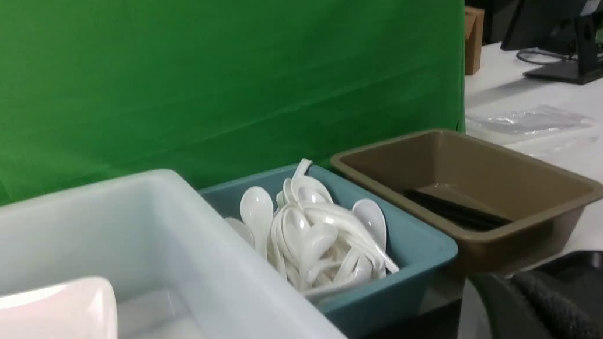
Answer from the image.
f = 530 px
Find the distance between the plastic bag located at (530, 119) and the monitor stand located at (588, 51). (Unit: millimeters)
523 millimetres
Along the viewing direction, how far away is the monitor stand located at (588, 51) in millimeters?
1503 millimetres
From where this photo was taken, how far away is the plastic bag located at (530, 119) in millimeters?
1149 millimetres
